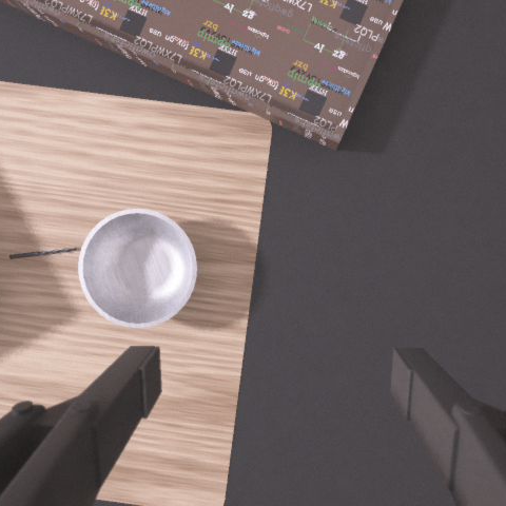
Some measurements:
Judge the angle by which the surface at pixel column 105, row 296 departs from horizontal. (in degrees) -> 59°
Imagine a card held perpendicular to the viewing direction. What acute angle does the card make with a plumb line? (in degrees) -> 85°
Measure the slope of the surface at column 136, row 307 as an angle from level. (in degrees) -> 50°
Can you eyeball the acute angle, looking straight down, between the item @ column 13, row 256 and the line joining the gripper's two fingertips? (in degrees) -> 7°
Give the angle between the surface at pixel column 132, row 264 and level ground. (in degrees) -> 0°
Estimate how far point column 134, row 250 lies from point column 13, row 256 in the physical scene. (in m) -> 0.09 m
